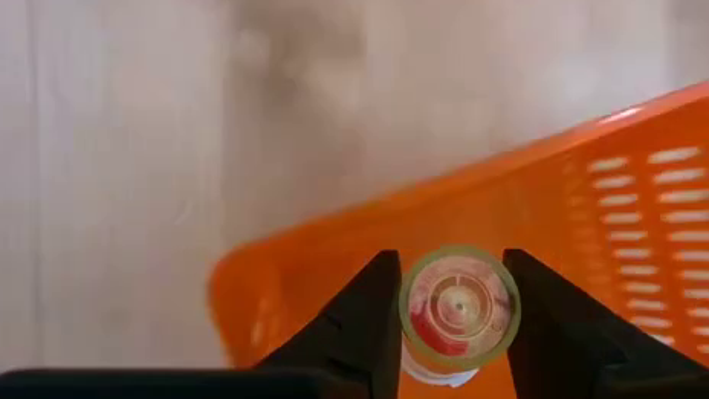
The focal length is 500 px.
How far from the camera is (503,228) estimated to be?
174mm

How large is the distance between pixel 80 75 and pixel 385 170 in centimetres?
9.5

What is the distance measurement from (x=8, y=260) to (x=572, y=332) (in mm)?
140

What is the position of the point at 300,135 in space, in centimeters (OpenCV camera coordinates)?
(-1.7, -2.1, 16.1)

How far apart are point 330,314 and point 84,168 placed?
0.102m

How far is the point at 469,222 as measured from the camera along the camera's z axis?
0.559 ft

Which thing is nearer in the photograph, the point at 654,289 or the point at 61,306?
the point at 61,306

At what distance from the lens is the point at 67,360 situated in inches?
5.55

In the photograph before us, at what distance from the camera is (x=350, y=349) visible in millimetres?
64

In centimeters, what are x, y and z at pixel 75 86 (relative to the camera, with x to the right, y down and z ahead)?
(-7.7, -3.2, 14.3)

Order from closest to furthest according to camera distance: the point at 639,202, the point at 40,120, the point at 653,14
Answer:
the point at 40,120, the point at 639,202, the point at 653,14

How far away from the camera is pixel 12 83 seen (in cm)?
13.9

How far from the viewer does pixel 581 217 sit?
0.182 metres

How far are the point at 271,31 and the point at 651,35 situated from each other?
17.0 cm

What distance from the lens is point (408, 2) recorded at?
0.570 ft

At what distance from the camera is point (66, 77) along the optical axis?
5.61 inches

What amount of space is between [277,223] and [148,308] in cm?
4.3

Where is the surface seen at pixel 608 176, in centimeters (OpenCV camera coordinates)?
(9.5, -0.8, 17.6)

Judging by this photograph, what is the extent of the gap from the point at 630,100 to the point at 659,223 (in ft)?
0.216

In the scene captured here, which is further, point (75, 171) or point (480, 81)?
point (480, 81)

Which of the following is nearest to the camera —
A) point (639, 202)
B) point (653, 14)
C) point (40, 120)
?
point (40, 120)

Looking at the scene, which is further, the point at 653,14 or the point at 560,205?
the point at 653,14

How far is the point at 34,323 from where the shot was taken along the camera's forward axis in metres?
0.139
